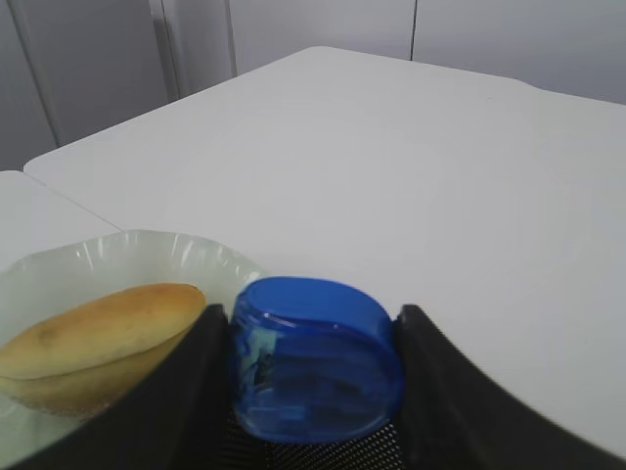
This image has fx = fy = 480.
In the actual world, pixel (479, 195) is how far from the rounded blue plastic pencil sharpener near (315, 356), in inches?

16.9

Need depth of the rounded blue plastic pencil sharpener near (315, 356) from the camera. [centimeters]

10.2

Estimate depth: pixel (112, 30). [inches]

42.9

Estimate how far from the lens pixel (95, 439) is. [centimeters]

6.6

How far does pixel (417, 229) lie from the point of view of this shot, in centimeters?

44.8

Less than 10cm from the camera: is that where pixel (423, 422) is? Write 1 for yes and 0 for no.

1

